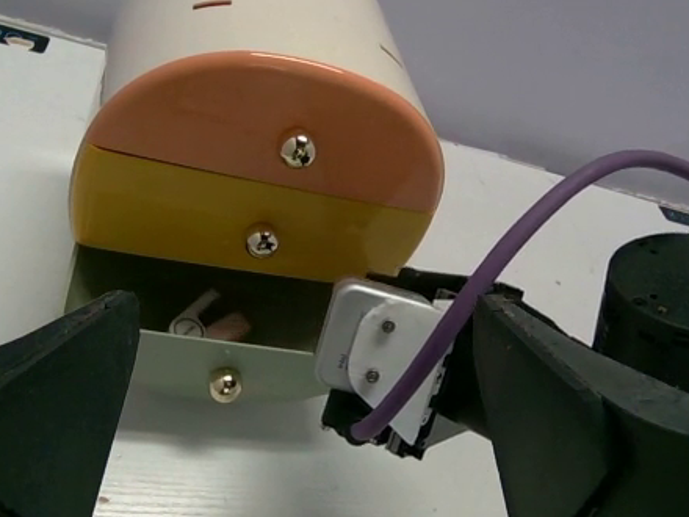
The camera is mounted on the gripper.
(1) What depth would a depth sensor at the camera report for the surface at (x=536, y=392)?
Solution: The surface at (x=536, y=392) is at a depth of 0.106 meters.
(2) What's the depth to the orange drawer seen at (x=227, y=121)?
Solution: The camera is separated from the orange drawer seen at (x=227, y=121) by 0.324 meters.
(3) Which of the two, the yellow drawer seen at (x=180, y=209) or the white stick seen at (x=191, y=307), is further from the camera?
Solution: Between the yellow drawer seen at (x=180, y=209) and the white stick seen at (x=191, y=307), the more distant from the lens is the white stick.
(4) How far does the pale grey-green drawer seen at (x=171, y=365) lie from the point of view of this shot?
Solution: Seen from the camera, the pale grey-green drawer seen at (x=171, y=365) lies at a depth of 0.388 meters.
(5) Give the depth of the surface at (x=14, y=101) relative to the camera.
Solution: The picture puts the surface at (x=14, y=101) at a depth of 0.573 meters.
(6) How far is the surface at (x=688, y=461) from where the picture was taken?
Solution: Looking through the camera, the surface at (x=688, y=461) is about 0.062 meters away.
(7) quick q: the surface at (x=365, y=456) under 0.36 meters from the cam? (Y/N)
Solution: N.
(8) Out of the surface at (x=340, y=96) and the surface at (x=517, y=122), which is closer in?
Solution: Of the surface at (x=340, y=96) and the surface at (x=517, y=122), the lower depth value goes to the surface at (x=340, y=96).
